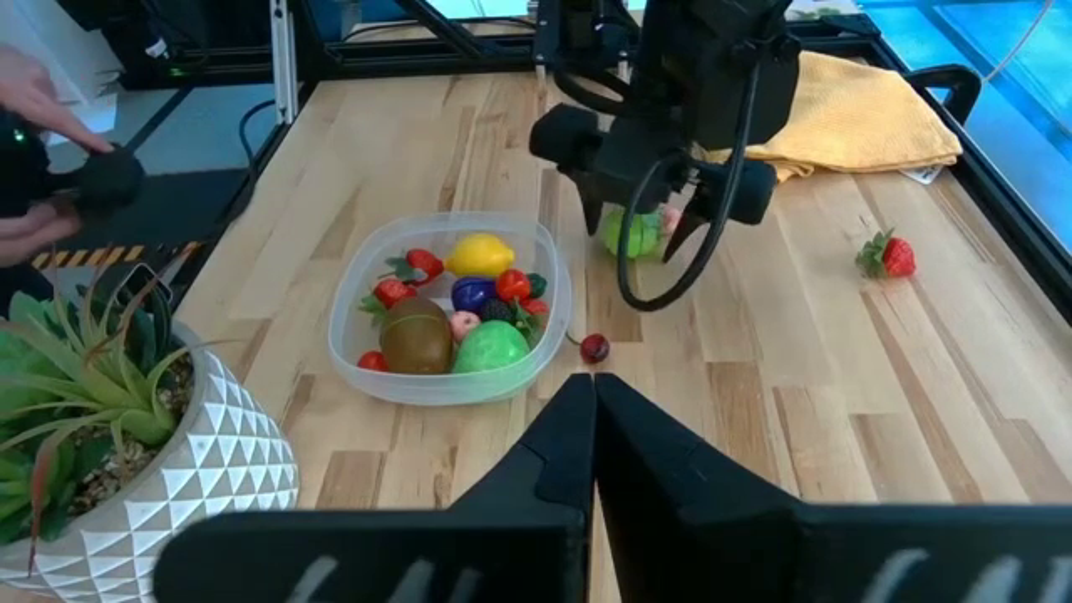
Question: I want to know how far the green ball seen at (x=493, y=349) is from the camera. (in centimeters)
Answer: About 37 centimeters

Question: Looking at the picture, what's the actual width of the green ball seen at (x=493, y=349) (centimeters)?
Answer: About 3 centimeters

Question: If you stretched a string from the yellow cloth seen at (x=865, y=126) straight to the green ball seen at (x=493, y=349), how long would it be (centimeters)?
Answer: About 44 centimeters

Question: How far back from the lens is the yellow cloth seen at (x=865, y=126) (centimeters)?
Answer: About 54 centimeters

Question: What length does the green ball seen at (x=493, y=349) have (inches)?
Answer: About 2 inches

